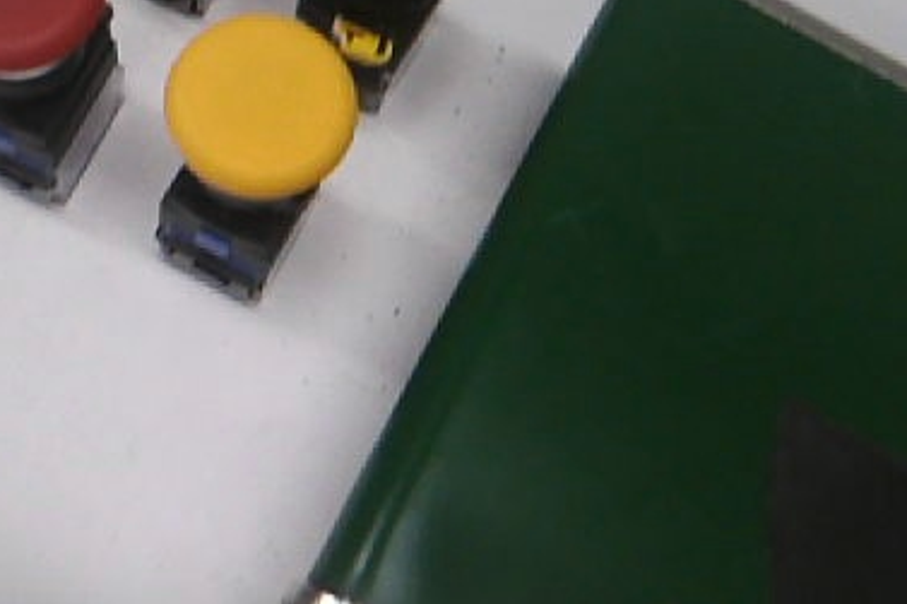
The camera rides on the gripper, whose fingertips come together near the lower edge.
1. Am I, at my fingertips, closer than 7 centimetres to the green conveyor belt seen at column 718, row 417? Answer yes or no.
no
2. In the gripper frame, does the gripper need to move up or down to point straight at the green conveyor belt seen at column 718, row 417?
down
